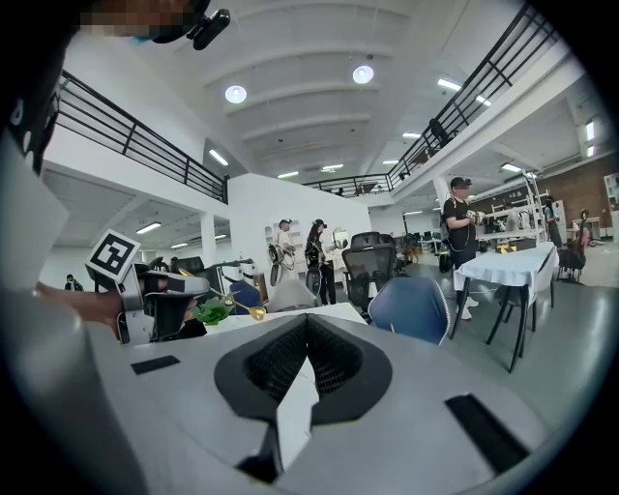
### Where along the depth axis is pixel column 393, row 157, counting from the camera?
15.1 feet.

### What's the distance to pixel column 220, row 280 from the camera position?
7.6 feet.

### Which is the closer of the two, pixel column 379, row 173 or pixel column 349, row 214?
Pixel column 349, row 214.

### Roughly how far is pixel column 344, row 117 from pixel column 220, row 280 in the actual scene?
18.8 feet.

